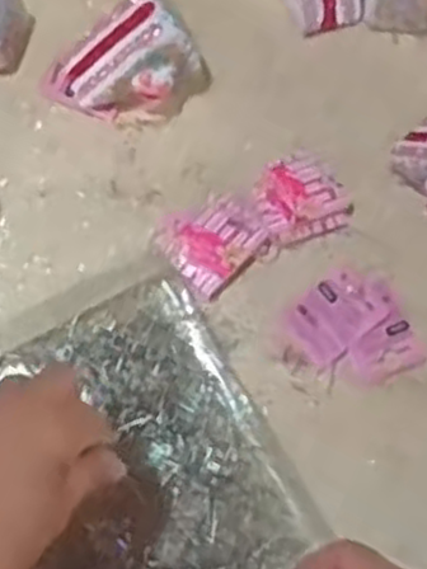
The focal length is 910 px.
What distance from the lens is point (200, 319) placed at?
588 mm

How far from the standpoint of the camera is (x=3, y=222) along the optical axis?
616mm

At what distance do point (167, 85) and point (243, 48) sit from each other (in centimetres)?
7.8

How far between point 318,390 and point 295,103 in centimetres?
20.5

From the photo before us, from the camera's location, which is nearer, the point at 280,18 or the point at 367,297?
the point at 367,297

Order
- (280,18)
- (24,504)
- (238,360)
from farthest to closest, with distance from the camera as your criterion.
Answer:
(280,18), (238,360), (24,504)

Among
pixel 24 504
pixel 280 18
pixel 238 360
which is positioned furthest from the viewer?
pixel 280 18

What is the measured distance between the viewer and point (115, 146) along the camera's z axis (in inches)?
24.94

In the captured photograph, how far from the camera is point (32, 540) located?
425mm

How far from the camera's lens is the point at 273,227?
59.8cm

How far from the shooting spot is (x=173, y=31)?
595mm

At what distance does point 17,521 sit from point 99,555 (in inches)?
5.60

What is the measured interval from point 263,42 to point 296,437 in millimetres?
287

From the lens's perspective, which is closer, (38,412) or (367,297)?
(38,412)

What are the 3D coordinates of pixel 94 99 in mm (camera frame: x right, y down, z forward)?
(-83, -129, 627)

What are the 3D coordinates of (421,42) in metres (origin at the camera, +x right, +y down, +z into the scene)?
(0.157, -0.182, 0.669)

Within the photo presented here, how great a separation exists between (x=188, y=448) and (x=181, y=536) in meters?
0.049

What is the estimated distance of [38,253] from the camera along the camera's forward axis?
0.607m

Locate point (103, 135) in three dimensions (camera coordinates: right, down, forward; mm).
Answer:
(-78, -105, 636)

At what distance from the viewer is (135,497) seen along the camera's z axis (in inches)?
21.72

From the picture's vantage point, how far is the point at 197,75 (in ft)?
2.127

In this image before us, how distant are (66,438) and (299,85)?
0.331 m
